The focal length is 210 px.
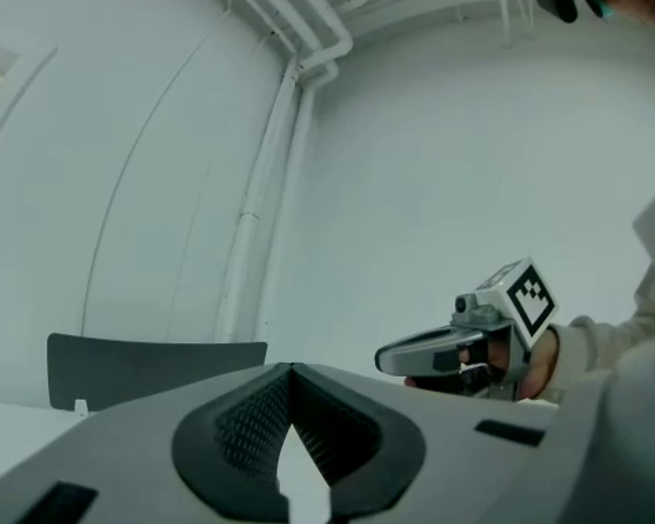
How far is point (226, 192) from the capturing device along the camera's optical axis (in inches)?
32.92

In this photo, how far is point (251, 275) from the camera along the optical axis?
936 millimetres

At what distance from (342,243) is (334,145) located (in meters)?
0.680

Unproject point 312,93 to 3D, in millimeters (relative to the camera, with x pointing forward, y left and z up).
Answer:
(1274, 64, 1221)

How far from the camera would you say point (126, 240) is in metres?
0.491

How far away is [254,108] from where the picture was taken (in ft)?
3.047

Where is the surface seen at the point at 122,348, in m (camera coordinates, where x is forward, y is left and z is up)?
(0.394, 0.579, -0.253)

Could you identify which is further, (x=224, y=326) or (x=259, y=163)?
(x=259, y=163)

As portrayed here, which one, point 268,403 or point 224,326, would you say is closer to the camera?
point 268,403

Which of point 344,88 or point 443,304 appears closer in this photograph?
point 443,304

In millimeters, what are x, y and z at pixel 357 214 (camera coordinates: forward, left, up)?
(1092, -162, 249)

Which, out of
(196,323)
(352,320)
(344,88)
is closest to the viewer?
(196,323)

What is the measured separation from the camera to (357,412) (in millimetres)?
59

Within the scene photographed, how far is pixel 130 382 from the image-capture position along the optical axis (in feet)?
1.318

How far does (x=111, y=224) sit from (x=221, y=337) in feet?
1.942

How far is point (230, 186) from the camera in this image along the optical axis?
854 millimetres

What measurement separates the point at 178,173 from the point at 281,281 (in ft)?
2.338

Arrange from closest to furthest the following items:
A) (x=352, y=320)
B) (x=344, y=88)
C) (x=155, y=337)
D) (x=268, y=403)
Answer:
(x=268, y=403)
(x=155, y=337)
(x=352, y=320)
(x=344, y=88)

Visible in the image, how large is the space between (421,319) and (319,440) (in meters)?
0.913

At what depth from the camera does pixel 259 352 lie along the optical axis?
0.863 meters

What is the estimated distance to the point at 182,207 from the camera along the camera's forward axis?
2.178 feet

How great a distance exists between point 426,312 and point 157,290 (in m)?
1.082

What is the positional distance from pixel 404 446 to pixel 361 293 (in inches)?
37.69
